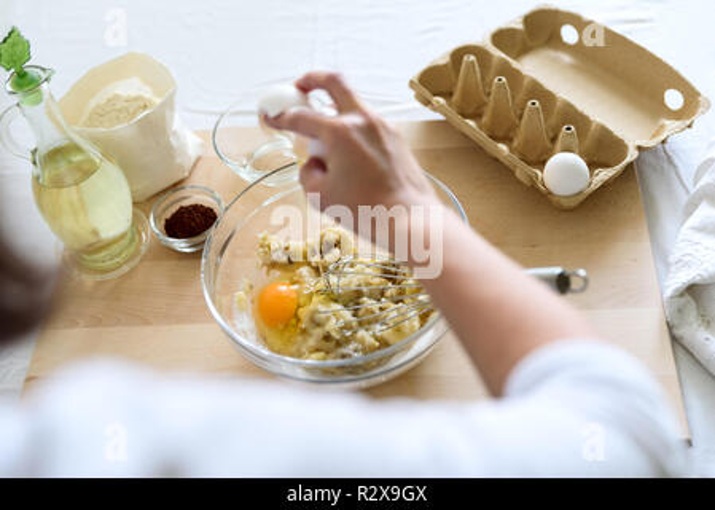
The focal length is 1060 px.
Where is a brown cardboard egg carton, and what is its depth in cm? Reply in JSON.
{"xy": [559, 98], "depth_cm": 100.0}
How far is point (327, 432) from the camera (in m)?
0.597
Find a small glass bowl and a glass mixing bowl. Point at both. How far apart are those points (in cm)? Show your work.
Small glass bowl: pixel (174, 204), depth ≈ 101.4 cm
Glass mixing bowl: pixel (246, 268), depth ≈ 95.8 cm
Difference across the image ≈ 9.6 cm
Depth difference = 101.4 - 95.8 = 5.6 cm
Total distance = √(difference across the image² + depth difference²) = √(9.6² + 5.6²) = 11.1 cm
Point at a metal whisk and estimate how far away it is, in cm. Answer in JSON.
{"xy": [402, 290], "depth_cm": 90.4}
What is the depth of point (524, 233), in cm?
96.7
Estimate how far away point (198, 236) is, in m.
0.973
